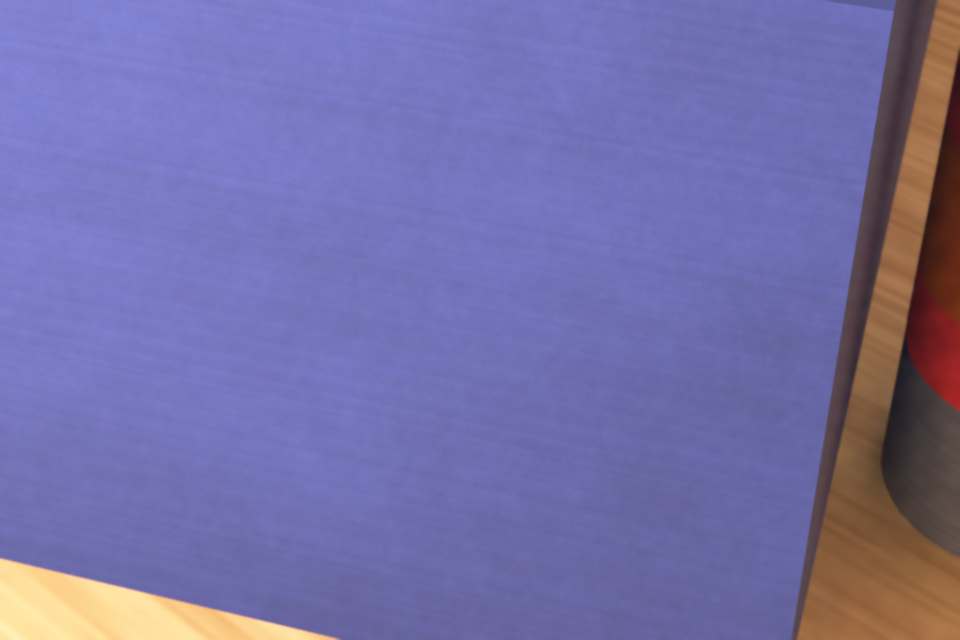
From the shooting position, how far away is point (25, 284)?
1.143 feet

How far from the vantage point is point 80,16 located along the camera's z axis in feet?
0.99

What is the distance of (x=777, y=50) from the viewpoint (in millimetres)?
268

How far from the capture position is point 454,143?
0.973ft

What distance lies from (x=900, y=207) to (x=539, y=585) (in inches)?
7.54

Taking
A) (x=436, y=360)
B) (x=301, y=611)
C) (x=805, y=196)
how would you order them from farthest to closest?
(x=301, y=611)
(x=436, y=360)
(x=805, y=196)

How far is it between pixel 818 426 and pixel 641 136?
63 millimetres

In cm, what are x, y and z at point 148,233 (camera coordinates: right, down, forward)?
(-5.9, -1.5, 33.0)

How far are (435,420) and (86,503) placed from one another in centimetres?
9.0

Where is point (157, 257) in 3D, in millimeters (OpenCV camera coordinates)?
(-58, -11, 333)

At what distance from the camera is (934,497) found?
1.323ft

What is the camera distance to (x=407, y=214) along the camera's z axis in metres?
0.31

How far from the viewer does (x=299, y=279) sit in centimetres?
32.6

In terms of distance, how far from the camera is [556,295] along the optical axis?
1.021 feet

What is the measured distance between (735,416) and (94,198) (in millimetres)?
119

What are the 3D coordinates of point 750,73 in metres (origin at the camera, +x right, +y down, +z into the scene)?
(0.040, -0.036, 0.272)

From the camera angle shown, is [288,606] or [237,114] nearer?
[237,114]

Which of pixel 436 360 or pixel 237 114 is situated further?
pixel 436 360

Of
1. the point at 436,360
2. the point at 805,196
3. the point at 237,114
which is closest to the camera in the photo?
the point at 805,196

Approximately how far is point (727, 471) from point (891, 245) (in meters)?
0.18

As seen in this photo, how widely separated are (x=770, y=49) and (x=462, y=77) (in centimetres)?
4.9

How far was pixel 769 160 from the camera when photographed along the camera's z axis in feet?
0.92
